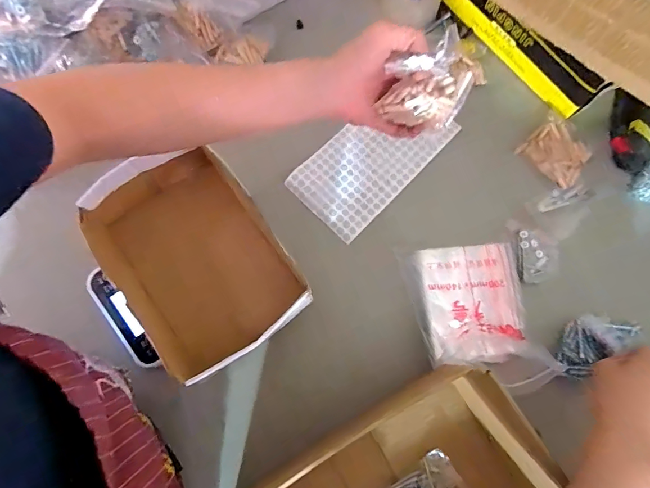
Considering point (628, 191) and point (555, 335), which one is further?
point (628, 191)

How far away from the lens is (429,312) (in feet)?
1.66

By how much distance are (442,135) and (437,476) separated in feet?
1.45

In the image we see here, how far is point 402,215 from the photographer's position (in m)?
0.55

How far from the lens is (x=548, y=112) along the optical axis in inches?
23.05

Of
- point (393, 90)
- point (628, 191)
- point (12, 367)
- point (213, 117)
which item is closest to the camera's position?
point (12, 367)

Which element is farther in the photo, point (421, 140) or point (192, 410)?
point (421, 140)

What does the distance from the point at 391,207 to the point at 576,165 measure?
268 mm

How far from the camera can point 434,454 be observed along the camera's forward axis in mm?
462

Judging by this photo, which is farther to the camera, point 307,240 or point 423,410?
point 307,240

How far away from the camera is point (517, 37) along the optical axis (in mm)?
575

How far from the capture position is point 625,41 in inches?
17.77

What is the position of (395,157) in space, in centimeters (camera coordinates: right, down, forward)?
(10.0, -12.3, 58.2)

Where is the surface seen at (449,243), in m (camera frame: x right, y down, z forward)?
(0.163, 0.000, 0.537)

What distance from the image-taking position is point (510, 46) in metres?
0.59

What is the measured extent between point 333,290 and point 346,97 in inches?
9.47

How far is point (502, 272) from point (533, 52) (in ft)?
1.02

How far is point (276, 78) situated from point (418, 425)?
40.4cm

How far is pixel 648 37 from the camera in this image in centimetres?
43.3

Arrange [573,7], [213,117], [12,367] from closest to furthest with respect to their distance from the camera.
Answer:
[12,367] → [213,117] → [573,7]

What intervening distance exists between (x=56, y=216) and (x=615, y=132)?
0.81 metres

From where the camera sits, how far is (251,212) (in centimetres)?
45.4

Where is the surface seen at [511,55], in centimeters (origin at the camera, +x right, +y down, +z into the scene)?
(27.5, -27.8, 60.1)
